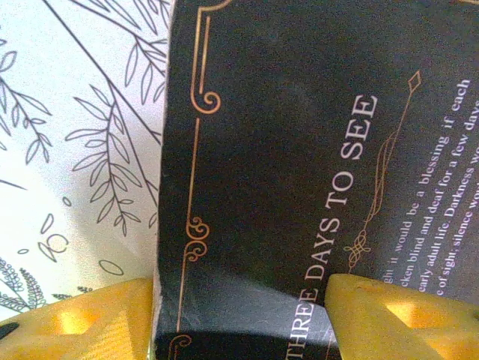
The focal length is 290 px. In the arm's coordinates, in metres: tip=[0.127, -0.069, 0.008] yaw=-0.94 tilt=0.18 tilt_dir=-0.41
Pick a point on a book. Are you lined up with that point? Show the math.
Book: at (319, 155)
Going straight down, the gripper lands at: (247, 287)
Error right in the picture ≈ 0.019 m
Error up in the picture ≈ 0.043 m
Picture right, in the arm's axes = (cos(yaw), sin(yaw)) = (cos(-0.94), sin(-0.94)) = (0.590, -0.808)
Picture up, in the arm's axes = (-sin(yaw), cos(yaw)) = (0.808, 0.590)
Move = error right × picture right + error up × picture up = 0.019 × (0.590, -0.808) + 0.043 × (0.808, 0.590) = (0.046, 0.010) m
Target = tip + move = (0.127, -0.069) + (0.046, 0.010) = (0.173, -0.059) m
Distance to move = √(0.046² + 0.010²) = 0.047 m
Lined up (within 0.02 m)? 0.047 ≥ 0.02, so no
